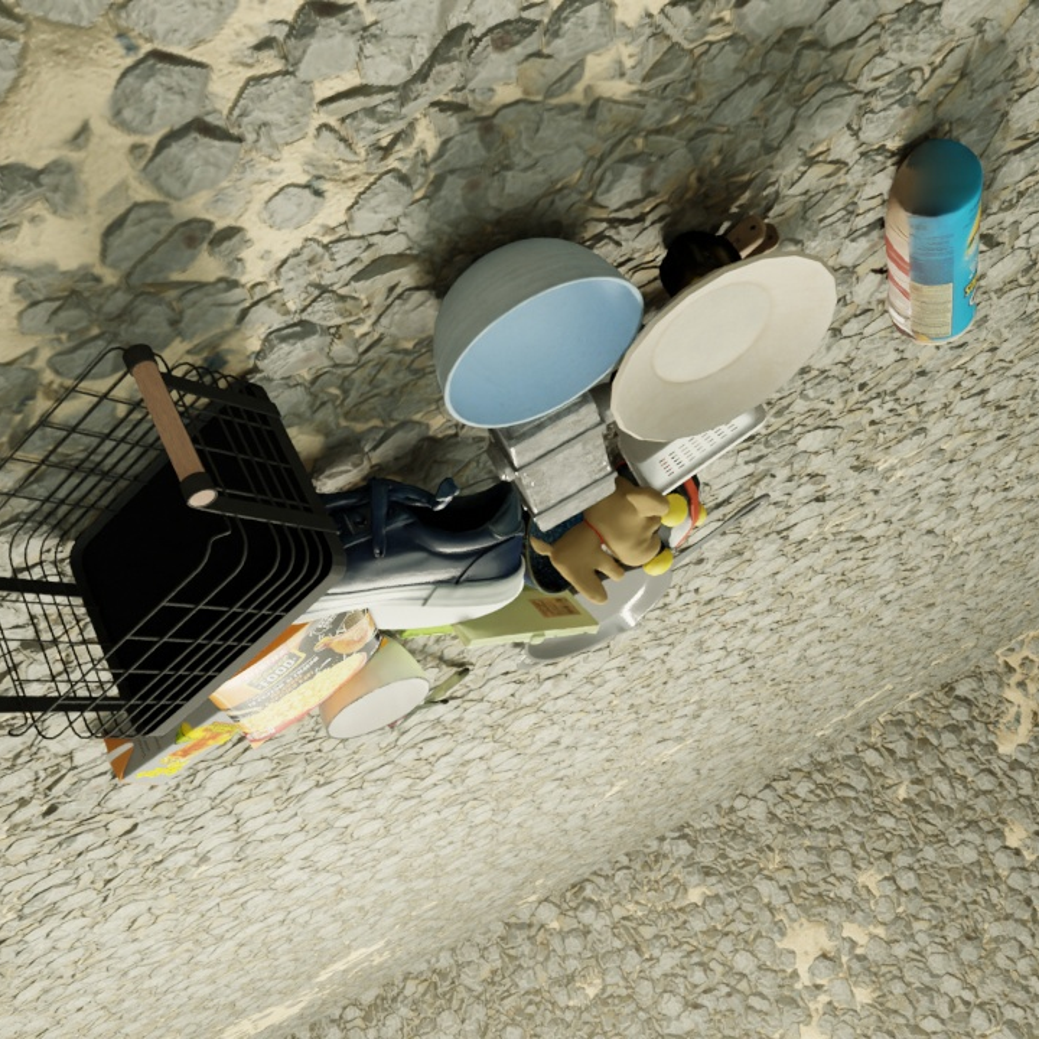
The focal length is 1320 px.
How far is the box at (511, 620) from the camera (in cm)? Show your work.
Endpoints: (402, 637), (580, 603)
Real size ≈ 18.6 cm
Size in the image = √((580 - 402)² + (637 - 603)²) = 181 px
Distance from the camera = focal length × real size / size in the image = 1320 × 18.6 / 181 = 135.6 cm
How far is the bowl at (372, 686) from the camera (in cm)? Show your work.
Endpoints: (408, 650), (329, 735)
Real size ≈ 11.7 cm
Size in the image = √((408 - 329)² + (735 - 650)²) = 116 px
Distance from the camera = focal length × real size / size in the image = 1320 × 11.7 / 116 = 133.1 cm
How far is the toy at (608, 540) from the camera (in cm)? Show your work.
Endpoints: (564, 580), (661, 494)
Real size ≈ 11.4 cm
Size in the image = √((661 - 564)² + (580 - 494)²) = 130 px
Distance from the camera = focal length × real size / size in the image = 1320 × 11.4 / 130 = 115.8 cm
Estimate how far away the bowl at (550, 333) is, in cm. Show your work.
Endpoints: (433, 329), (639, 329)
Real size ≈ 14.1 cm
Size in the image = 639 - 433 = 206 px
Distance from the camera = focal length × real size / size in the image = 1320 × 14.1 / 206 = 90.3 cm
